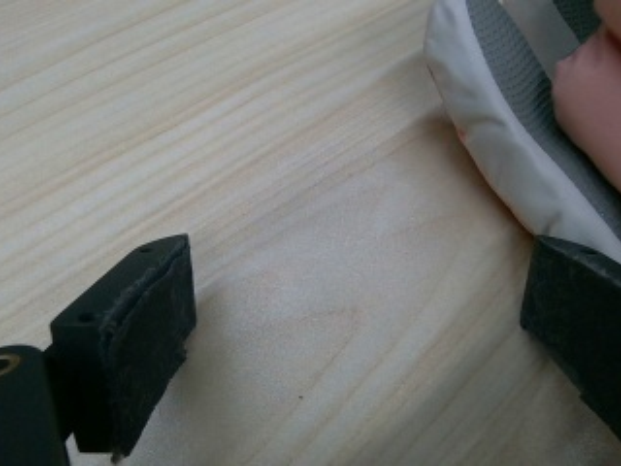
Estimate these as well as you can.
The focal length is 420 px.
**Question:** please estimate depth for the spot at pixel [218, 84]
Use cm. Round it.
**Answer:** 14

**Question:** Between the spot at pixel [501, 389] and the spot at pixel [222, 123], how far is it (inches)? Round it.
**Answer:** 4

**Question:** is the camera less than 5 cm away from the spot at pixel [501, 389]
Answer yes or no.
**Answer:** No.

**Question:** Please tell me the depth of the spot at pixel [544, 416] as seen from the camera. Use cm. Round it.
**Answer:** 9

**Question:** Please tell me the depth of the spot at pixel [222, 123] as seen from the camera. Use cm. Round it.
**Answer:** 13

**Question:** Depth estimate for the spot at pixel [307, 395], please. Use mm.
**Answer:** 95

